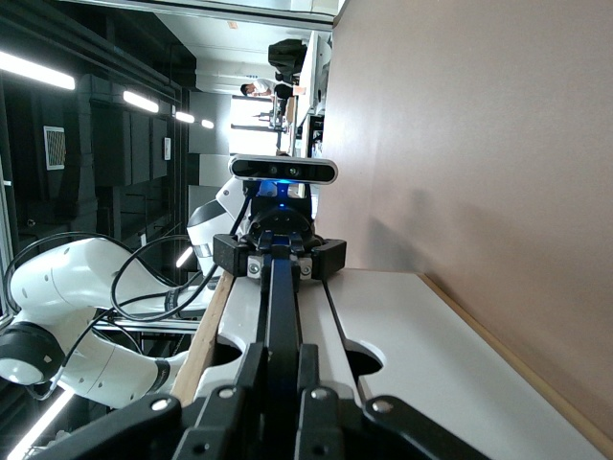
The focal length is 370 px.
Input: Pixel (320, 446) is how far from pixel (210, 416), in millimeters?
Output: 36 millimeters
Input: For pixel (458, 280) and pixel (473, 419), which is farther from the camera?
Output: pixel (458, 280)
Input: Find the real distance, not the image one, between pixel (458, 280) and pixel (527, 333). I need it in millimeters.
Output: 95 millimeters
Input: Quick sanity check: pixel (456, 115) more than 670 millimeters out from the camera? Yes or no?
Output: no
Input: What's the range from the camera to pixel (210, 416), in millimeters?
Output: 106 millimeters
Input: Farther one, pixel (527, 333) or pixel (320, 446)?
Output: pixel (527, 333)
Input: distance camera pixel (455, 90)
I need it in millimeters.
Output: 352 millimeters
